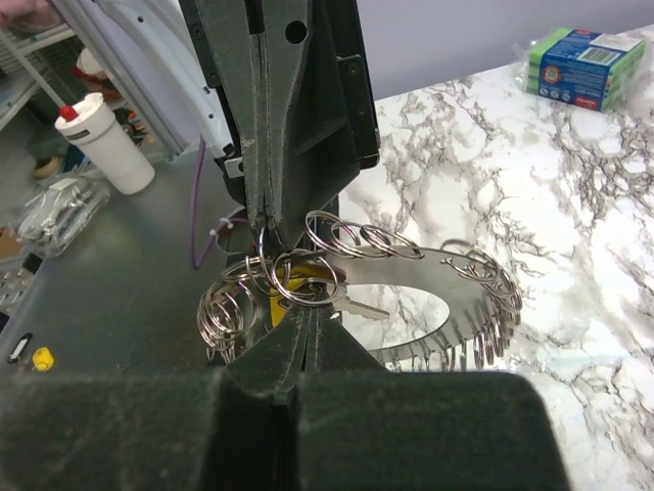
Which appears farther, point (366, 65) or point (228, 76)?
point (366, 65)

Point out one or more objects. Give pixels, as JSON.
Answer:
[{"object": "yellow-headed key", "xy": [294, 278]}]

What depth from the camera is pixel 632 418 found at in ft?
1.030

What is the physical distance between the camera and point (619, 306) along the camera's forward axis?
37.1 cm

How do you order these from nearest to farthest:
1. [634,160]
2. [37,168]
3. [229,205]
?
[634,160]
[229,205]
[37,168]

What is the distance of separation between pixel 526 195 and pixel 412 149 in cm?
18.5

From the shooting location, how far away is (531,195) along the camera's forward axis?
481 millimetres

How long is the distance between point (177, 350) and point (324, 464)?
51.0 centimetres

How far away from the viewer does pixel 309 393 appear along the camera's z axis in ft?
0.108

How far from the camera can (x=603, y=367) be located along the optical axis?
34.3 centimetres

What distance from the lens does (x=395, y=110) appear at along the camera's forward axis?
0.678 m

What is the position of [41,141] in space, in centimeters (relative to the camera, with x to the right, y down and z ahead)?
(-190.9, -70.1, 262.4)

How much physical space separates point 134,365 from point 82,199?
395 mm

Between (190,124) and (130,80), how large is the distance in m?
0.127

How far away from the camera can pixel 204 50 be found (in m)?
0.173

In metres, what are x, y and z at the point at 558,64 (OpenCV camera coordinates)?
(0.308, -0.246, 0.534)

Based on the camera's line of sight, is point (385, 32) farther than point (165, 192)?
No

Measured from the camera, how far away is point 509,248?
445mm
